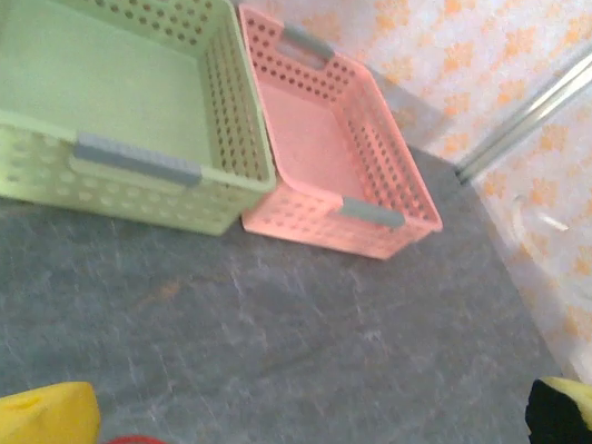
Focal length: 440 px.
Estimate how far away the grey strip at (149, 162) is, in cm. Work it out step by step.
Real size ≈ 7.7 cm
Edge pixels: (77, 144), (200, 175)
Size in the image = sqrt((200 - 77)^2 + (175 - 144)^2) = 127 px
Distance from the camera = focal length * real size / size in the image = 440 * 7.7 / 127 = 26.7 cm
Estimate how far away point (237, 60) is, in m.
0.444
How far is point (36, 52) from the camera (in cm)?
39.0
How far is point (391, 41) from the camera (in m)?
0.604
